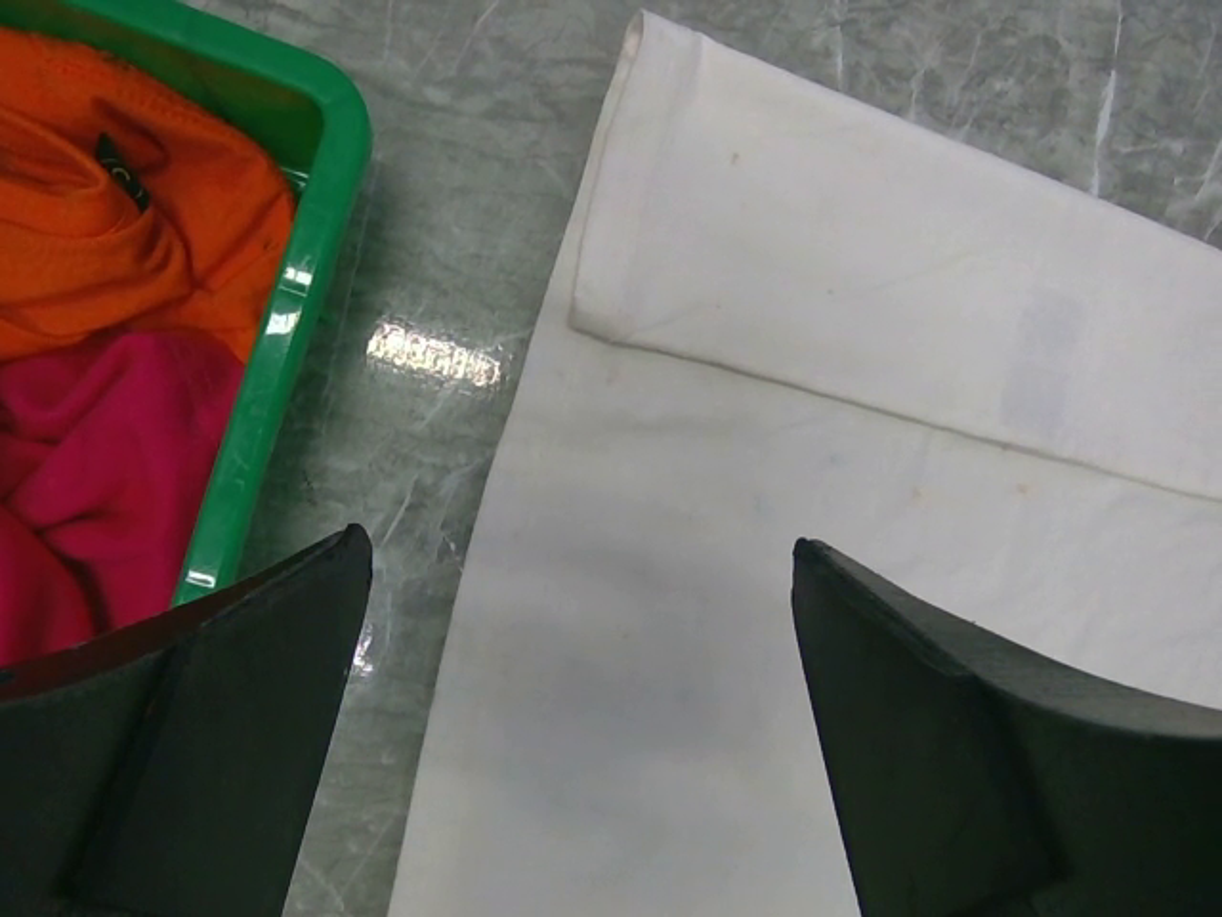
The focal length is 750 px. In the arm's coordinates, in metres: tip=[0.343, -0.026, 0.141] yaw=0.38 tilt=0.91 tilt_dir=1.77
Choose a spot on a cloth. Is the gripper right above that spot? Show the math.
Cloth: pixel (90, 262)
Where the gripper would land: (517, 514)
Offset right in the image: about -0.125 m
Offset up in the image: about 0.073 m
Image right, in the arm's axes = (cos(yaw), sin(yaw)) = (cos(0.38), sin(0.38)) = (0.929, 0.371)
Image up, in the arm's axes = (-sin(yaw), cos(yaw)) = (-0.371, 0.929)
Move = offset right * image right + offset up * image up = -0.125 * (0.929, 0.371) + 0.073 * (-0.371, 0.929) = (-0.143, 0.021) m
Goal = tip + move = (0.343, -0.026) + (-0.143, 0.021) = (0.200, -0.005) m
Length of the move = sqrt((-0.143)^2 + 0.021^2) = 0.145 m
Lined up (within 0.02 m)? 0.145 >= 0.02, so no
